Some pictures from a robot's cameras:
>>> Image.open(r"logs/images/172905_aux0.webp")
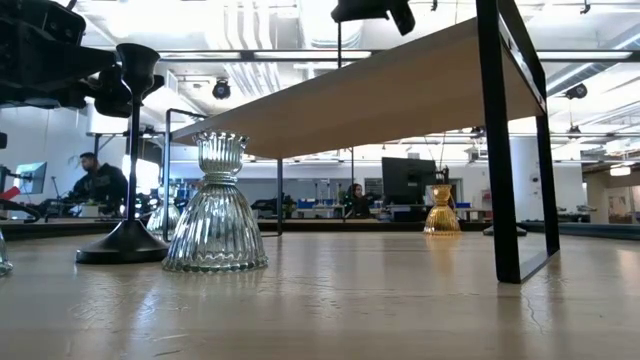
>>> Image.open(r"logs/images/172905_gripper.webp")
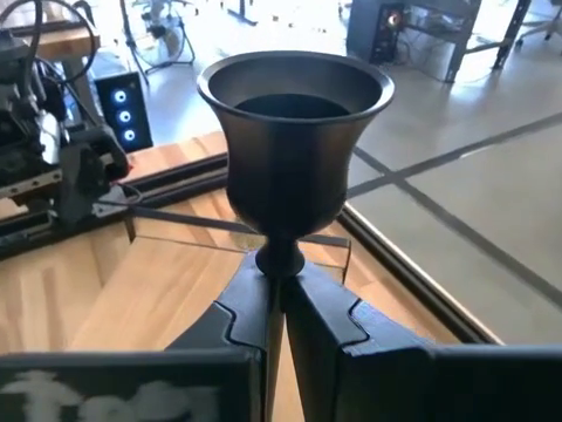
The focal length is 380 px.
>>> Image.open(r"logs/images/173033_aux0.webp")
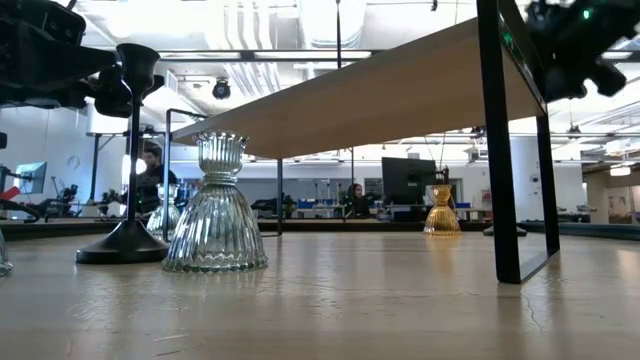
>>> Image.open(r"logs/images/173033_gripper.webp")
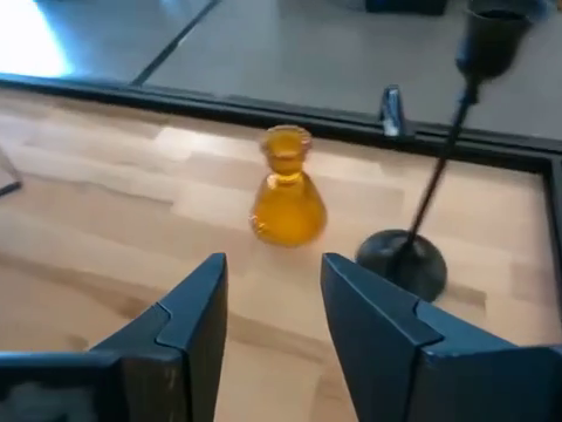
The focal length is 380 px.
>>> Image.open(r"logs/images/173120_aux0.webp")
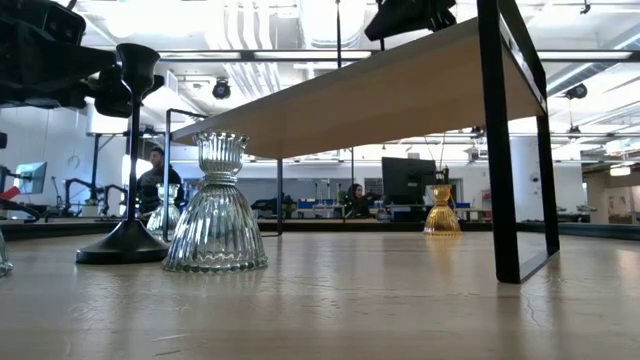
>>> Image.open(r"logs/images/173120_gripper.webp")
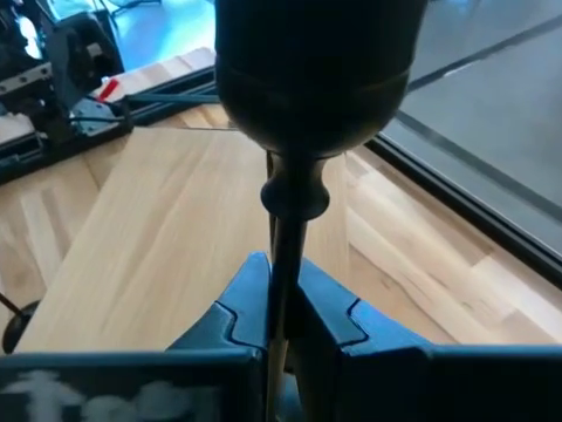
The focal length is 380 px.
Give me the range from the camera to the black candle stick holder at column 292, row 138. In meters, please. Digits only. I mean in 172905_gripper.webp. 0.07
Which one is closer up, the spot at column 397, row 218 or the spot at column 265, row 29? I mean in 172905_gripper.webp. spot at column 397, row 218
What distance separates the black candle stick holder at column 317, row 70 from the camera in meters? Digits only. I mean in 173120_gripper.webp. 0.06
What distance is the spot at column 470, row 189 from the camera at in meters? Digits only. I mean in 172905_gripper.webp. 2.10
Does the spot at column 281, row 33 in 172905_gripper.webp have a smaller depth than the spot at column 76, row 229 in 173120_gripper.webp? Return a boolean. False
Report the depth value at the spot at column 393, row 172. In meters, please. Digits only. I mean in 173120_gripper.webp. 0.52
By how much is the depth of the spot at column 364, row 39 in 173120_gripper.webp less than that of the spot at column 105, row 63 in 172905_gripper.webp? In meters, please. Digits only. 1.94
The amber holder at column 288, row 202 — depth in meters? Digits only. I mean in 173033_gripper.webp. 0.31
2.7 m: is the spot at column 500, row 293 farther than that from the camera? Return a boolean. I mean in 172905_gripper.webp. False
